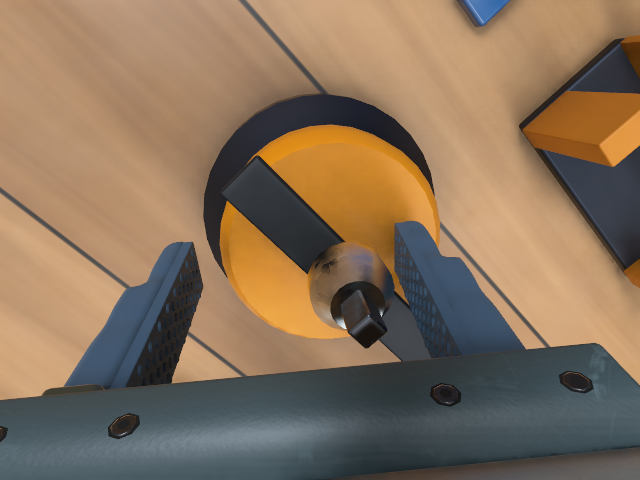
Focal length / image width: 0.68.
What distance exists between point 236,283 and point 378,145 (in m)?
0.075

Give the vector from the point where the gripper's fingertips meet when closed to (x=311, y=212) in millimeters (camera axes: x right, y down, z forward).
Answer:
(6, -14, -30)

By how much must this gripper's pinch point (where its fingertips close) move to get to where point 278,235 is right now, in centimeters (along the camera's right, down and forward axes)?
(-0.4, -0.7, -2.9)

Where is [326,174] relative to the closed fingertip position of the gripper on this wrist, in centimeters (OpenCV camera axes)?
(1.1, -2.9, -0.5)

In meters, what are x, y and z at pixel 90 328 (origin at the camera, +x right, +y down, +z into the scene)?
(-0.122, 0.047, 0.234)

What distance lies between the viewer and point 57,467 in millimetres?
62

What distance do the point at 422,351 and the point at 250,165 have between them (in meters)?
0.088

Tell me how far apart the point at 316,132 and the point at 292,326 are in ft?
0.253

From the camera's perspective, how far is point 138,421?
69mm

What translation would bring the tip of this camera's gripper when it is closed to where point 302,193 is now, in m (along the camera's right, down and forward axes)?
(0.002, -0.023, -0.004)

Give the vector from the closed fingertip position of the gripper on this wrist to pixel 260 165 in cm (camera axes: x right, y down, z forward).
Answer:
(-0.9, -2.7, -3.7)

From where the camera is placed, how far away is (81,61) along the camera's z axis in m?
0.190

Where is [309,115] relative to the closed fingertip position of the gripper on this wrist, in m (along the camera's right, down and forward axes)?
(0.004, -0.058, 0.020)

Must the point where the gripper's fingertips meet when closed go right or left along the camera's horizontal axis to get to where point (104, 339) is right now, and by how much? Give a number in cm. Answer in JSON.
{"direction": "left", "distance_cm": 4.5}

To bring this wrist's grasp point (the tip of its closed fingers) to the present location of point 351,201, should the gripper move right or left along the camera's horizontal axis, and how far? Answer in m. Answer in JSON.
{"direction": "right", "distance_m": 0.020}

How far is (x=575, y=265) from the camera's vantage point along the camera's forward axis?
25.4cm

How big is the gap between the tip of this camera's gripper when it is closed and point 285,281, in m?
0.014

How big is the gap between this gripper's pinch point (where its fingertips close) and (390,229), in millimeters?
37

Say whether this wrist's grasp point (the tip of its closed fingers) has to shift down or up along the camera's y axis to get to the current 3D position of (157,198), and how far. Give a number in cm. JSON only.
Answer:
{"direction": "up", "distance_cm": 2.6}

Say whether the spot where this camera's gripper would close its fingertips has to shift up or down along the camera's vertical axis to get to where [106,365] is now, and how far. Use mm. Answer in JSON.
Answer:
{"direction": "down", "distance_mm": 23}
